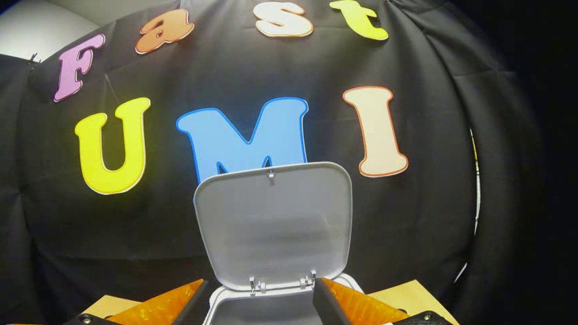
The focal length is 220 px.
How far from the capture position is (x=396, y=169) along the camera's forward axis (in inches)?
23.00

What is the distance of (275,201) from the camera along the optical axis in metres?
0.237

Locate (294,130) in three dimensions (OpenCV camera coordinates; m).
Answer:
(0.014, -0.094, 0.551)

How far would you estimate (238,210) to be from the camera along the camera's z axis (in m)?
0.234

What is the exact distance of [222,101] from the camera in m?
0.531

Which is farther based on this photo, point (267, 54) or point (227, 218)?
point (267, 54)

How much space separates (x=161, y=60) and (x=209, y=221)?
1.938 ft

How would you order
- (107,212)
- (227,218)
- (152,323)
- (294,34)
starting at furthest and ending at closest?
(294,34) > (107,212) > (227,218) > (152,323)

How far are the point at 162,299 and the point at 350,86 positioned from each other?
64.7 cm

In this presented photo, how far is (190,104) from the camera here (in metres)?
0.518

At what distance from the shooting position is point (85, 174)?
17.30 inches

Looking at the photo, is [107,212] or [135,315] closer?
[135,315]

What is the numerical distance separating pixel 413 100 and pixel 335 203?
1.867 feet

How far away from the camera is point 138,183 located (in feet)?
1.590

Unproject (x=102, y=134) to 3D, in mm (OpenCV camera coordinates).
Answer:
(-538, -124, 460)

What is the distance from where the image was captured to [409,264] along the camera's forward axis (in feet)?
1.896

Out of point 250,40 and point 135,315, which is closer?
point 135,315

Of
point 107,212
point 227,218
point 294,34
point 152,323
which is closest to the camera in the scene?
point 152,323

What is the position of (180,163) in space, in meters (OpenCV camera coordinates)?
(-0.278, -0.003, 0.512)

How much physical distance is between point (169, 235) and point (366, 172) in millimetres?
582

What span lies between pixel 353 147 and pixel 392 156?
129 millimetres

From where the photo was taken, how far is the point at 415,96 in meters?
0.591

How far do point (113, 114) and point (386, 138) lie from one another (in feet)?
2.616
